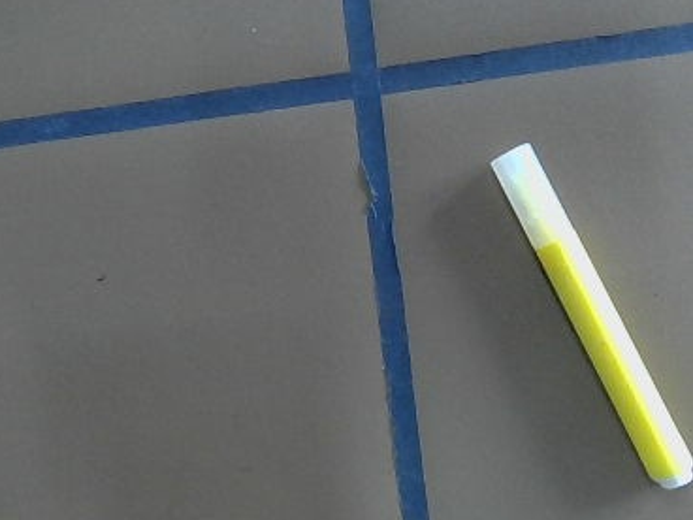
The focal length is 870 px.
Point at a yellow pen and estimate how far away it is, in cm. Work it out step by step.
Pixel: (592, 321)
Edge pixels: (509, 150), (680, 486)
Apparent size = sqrt((680 - 509)**2 + (486 - 150)**2) = 377 px
True size ~ 13.2 cm
Depth = focal length * true size / apparent size = 870 * 13.2 / 377 = 30.5 cm
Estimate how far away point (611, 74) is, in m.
0.314
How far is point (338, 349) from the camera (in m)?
0.326
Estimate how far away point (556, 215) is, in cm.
30.7
